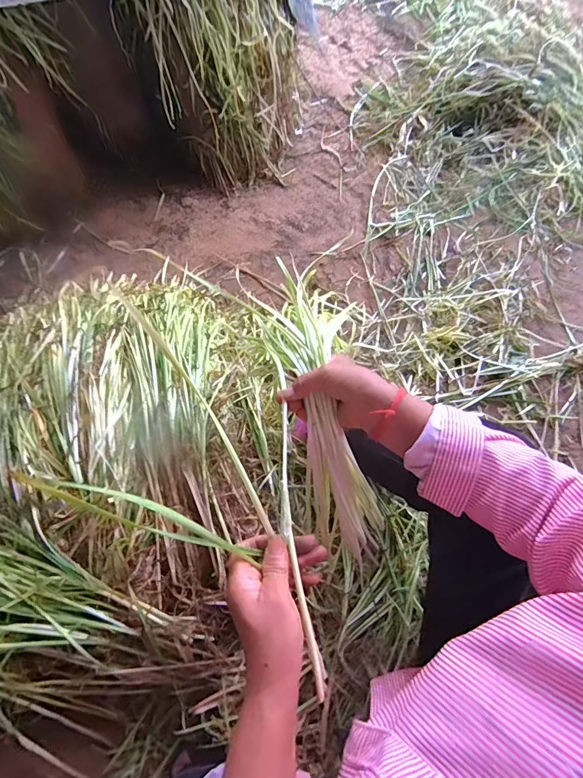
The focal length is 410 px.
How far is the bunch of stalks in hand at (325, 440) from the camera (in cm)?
48.9
